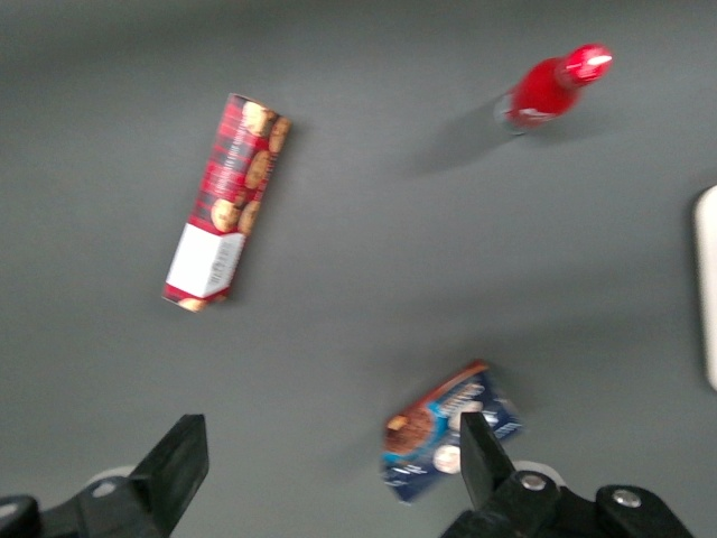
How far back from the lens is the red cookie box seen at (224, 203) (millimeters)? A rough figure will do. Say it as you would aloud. four hundred twenty millimetres
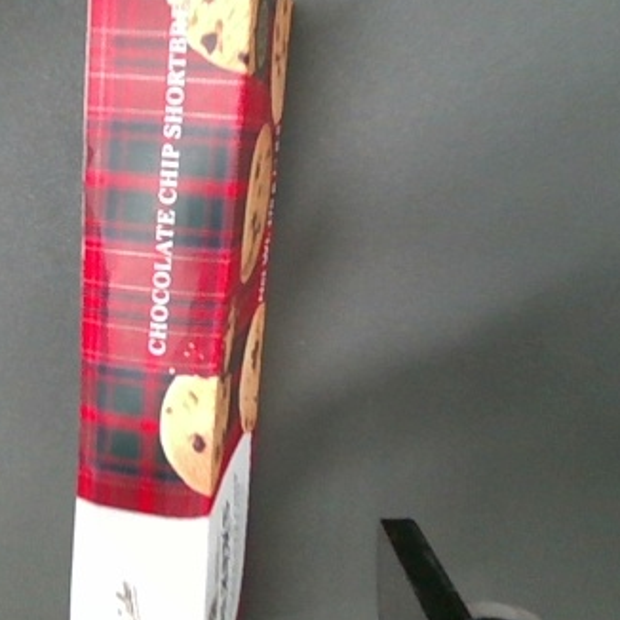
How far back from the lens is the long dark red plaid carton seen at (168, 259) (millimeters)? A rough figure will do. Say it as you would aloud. one hundred eighty-one millimetres
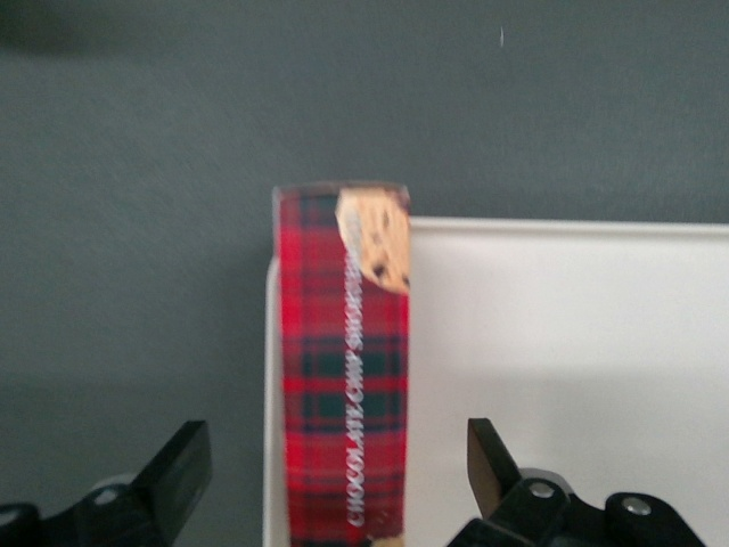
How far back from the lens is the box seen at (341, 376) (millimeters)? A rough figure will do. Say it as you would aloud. one hundred thirty-one millimetres
